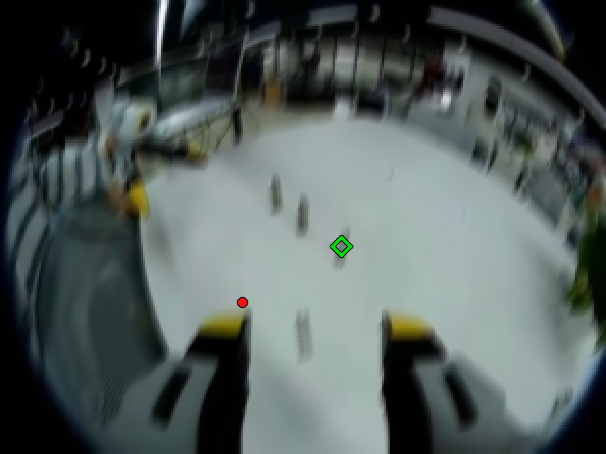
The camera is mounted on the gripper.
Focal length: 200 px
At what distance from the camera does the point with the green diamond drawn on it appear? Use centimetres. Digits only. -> 26.6
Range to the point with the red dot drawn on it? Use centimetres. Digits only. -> 23.8
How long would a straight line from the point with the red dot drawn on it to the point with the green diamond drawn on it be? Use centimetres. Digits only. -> 15.0
